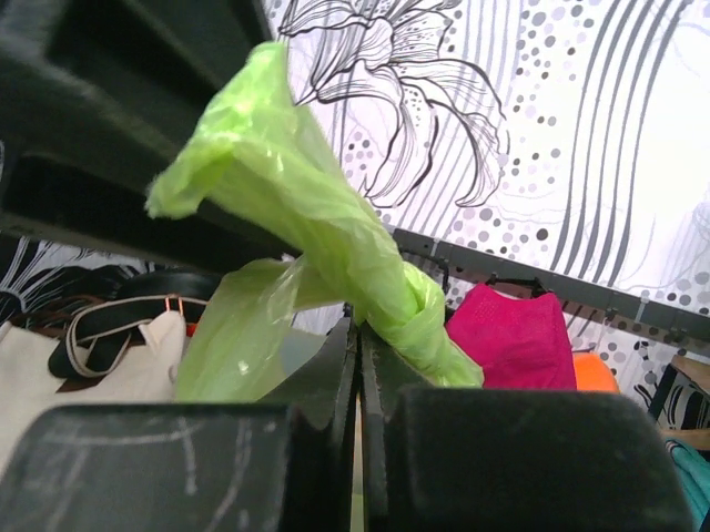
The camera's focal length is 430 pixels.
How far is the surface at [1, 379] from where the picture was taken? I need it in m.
0.506 m
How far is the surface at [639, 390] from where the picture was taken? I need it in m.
0.550 m
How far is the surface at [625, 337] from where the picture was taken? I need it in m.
0.554 m
